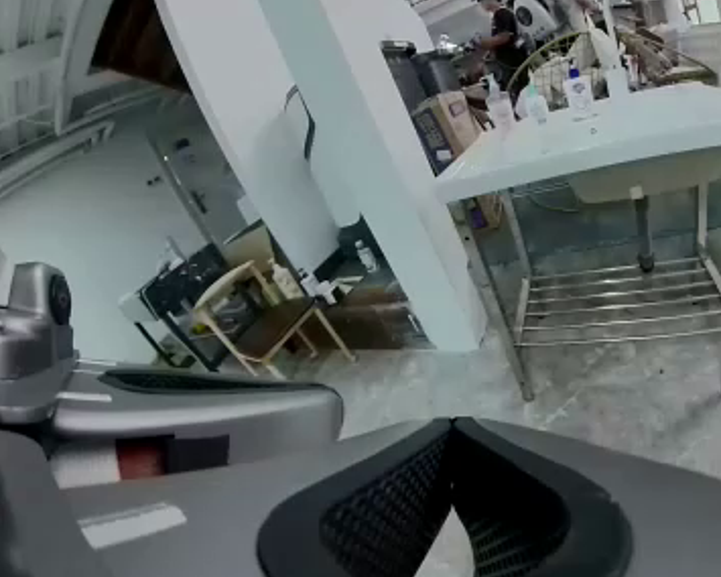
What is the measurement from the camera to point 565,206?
1.216 meters

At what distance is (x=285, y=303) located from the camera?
183.4 cm

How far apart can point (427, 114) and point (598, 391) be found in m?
1.329

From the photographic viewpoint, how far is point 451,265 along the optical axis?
3.835 feet

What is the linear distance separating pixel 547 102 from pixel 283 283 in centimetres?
168.7

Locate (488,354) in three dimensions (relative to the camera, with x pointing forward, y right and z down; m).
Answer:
(1.235, 0.540, 0.296)

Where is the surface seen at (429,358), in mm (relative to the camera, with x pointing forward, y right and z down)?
(1428, 318, 339)

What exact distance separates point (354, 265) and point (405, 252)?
0.819m

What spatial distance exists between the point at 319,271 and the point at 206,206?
10.102ft

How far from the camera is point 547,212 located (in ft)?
4.195

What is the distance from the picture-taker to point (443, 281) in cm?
114.8

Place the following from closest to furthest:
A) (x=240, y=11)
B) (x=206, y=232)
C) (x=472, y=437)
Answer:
1. (x=472, y=437)
2. (x=240, y=11)
3. (x=206, y=232)

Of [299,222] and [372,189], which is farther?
[299,222]

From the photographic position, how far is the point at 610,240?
89.4 centimetres

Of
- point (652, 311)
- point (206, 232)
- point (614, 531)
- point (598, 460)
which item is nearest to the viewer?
point (614, 531)

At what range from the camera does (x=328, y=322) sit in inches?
64.04

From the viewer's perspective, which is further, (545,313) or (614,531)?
(545,313)

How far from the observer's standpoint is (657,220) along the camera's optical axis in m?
0.802

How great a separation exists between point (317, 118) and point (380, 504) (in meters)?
1.121

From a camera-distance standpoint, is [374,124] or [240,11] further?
[240,11]

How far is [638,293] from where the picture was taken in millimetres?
924

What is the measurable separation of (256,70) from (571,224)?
6.333 feet

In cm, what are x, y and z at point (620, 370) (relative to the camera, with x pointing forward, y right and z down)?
(80.3, 87.8, 31.2)
